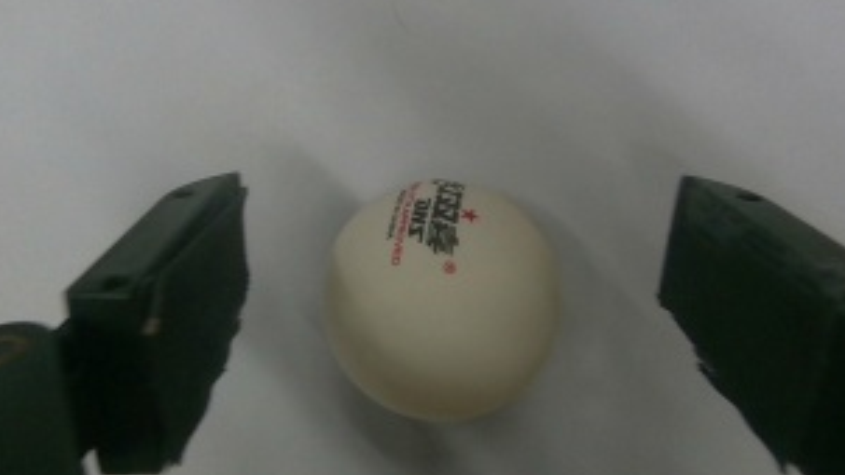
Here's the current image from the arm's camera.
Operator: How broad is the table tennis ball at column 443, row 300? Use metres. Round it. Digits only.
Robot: 0.04
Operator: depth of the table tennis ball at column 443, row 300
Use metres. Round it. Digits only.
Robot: 0.09
